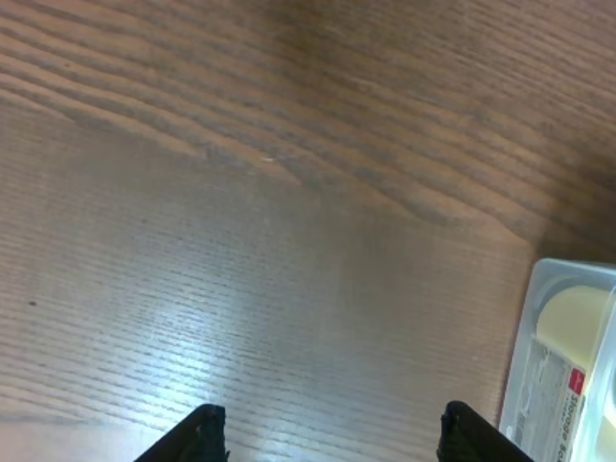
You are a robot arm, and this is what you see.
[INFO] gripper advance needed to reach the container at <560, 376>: 13.3 cm.
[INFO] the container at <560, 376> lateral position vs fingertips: 13.2 cm right.
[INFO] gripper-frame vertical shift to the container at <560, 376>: 9.9 cm down.
